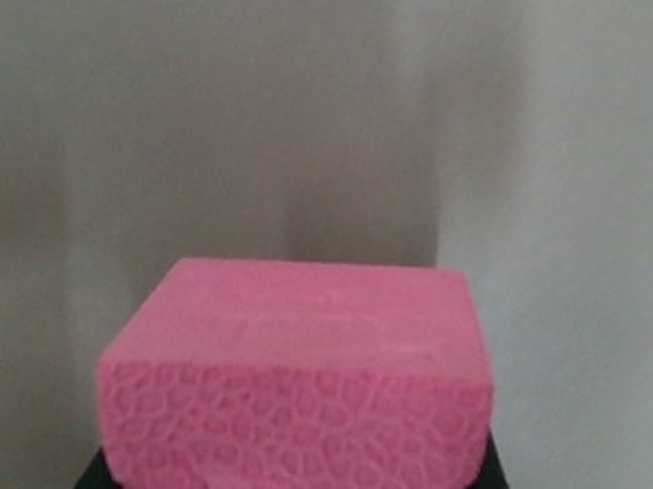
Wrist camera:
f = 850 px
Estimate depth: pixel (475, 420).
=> 12.5 centimetres.
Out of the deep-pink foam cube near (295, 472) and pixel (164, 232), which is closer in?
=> The deep-pink foam cube near (295, 472).
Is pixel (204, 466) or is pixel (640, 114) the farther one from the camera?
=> Pixel (640, 114).
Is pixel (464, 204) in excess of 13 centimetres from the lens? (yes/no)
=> Yes.
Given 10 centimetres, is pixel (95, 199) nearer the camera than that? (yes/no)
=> No.
